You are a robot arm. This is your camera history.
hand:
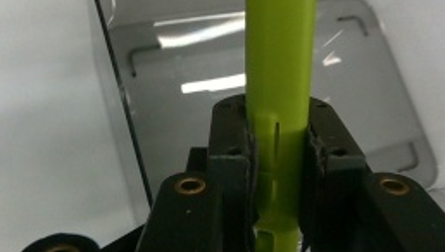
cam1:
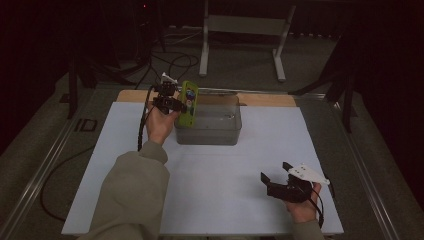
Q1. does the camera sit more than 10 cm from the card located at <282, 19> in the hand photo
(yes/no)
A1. no

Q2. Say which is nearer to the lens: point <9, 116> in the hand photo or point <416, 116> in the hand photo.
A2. Looking at point <9, 116> in the hand photo and point <416, 116> in the hand photo, what sits nearer the lens is point <9, 116> in the hand photo.

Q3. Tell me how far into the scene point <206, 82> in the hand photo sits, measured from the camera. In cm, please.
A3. The camera is separated from point <206, 82> in the hand photo by 24.4 cm.

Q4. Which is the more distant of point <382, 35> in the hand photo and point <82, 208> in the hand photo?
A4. When point <382, 35> in the hand photo and point <82, 208> in the hand photo are compared by camera distance, the farther is point <382, 35> in the hand photo.

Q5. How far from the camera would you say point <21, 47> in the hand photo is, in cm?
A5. Seen from the camera, point <21, 47> in the hand photo lies at a depth of 21.8 cm.

